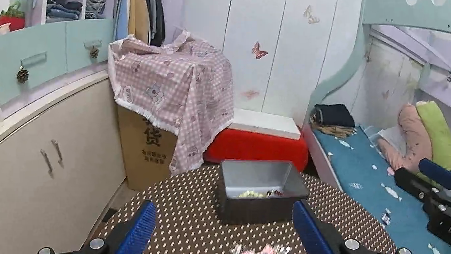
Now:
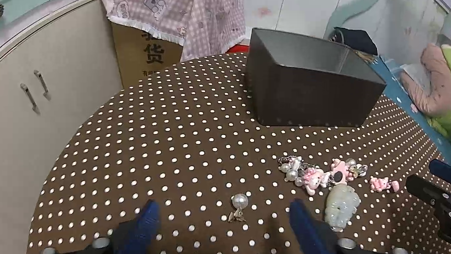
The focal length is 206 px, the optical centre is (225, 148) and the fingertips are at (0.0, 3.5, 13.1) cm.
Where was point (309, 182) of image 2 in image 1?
out of view
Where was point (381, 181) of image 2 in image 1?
out of view
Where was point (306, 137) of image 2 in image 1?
[250, 231]
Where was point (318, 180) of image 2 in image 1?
out of view
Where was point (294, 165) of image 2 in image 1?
[237, 249]
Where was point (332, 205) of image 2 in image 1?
out of view
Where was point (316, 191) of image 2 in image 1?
out of view
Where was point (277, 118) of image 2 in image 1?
[232, 221]
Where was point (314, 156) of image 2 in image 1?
[253, 243]
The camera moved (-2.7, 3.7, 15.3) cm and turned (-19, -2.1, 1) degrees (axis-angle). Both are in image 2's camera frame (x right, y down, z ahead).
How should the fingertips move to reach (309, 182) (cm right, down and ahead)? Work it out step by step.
Same point in image 1: out of view, so can't triangulate
Depth: about 15.2 cm
Right of the camera: about 6.6 cm
Down from the camera: about 2.7 cm
Offset = (right, down, depth) - fingertips = (6.6, 2.7, 15.2) - (0.0, 3.5, 13.1) = (6.6, -0.8, 2.1) cm
Would the fingertips close on that exact spot? no
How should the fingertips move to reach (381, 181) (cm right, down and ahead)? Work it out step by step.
Same point in image 1: out of view, so can't triangulate
Depth: about 16.2 cm
Right of the camera: about 15.7 cm
Down from the camera: about 3.3 cm
Offset = (right, down, depth) - fingertips = (15.7, 3.3, 16.2) - (0.0, 3.5, 13.1) = (15.7, -0.2, 3.1) cm
Would the fingertips close on that exact spot? no
